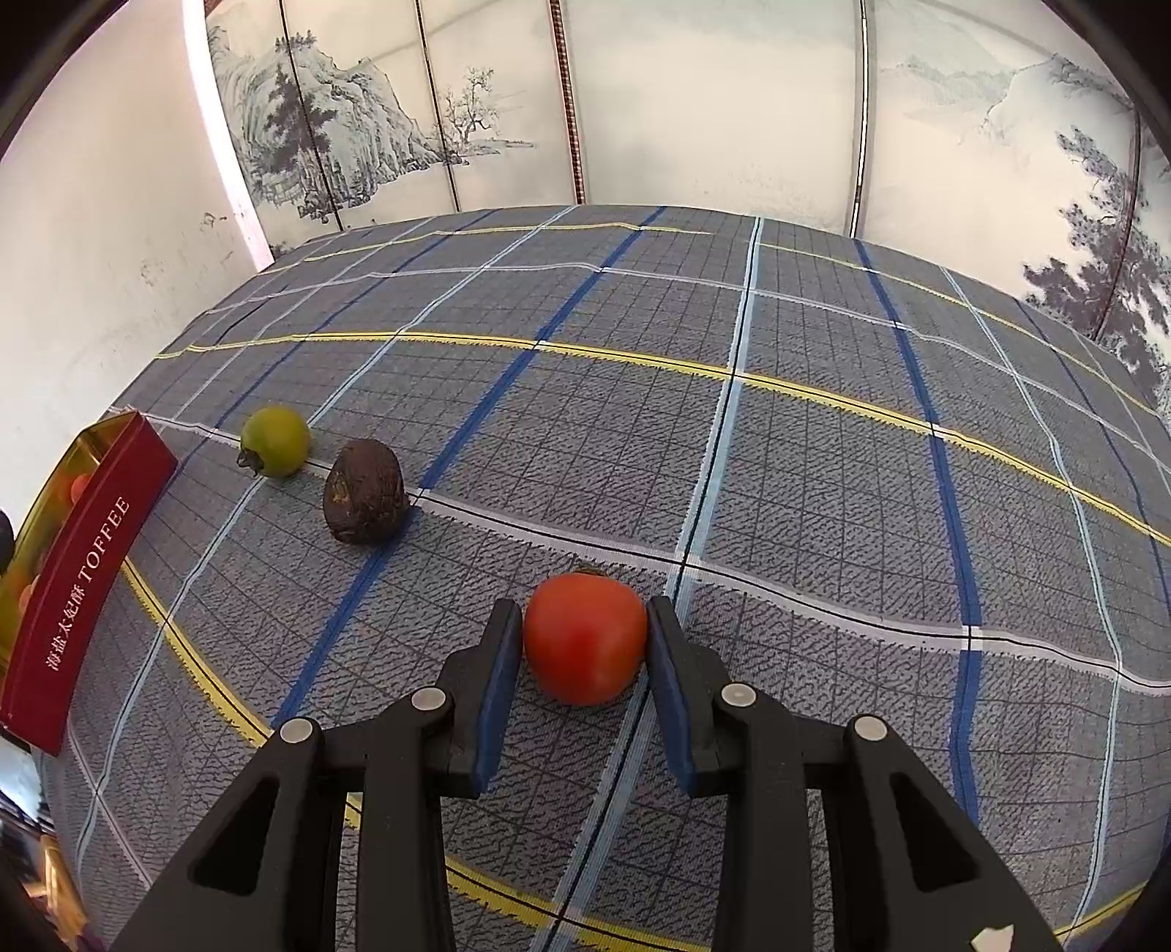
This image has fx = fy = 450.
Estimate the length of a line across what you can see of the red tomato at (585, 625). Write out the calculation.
Real size ≈ 3.4 cm
Opposite edges: (580, 706), (589, 571)
Size in pixels = √((589 − 580)² + (706 − 571)²) = 135 px
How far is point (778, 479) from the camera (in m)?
0.157
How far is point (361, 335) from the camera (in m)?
0.274
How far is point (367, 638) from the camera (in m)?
0.132
